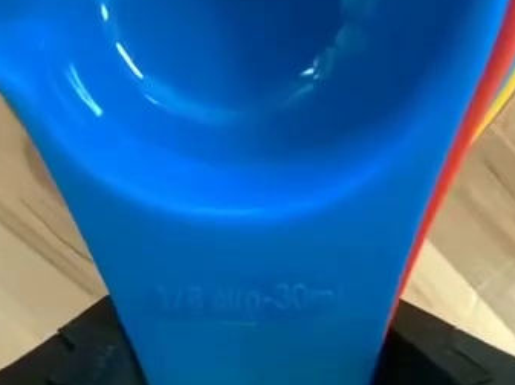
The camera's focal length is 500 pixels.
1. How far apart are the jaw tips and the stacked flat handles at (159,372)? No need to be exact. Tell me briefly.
4 cm.
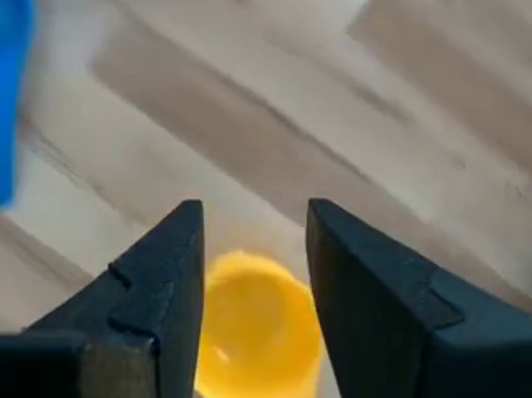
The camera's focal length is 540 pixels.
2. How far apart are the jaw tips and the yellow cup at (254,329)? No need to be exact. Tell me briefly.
20 cm.
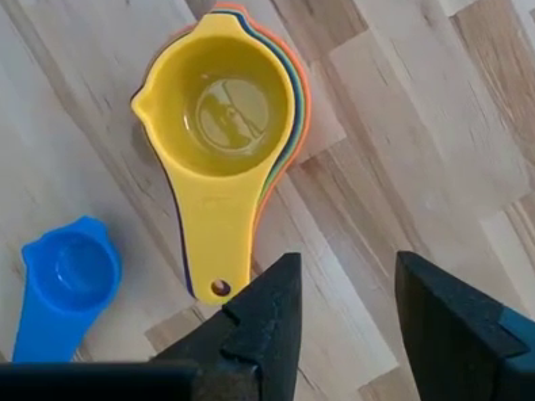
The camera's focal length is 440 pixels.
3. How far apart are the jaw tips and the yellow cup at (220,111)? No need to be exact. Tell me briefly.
16 cm.
